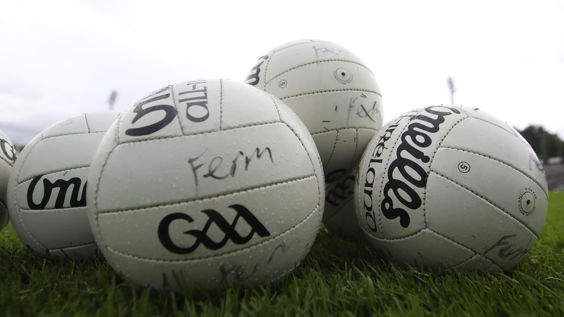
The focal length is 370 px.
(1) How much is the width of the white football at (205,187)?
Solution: 220 mm
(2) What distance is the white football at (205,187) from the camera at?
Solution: 329 mm
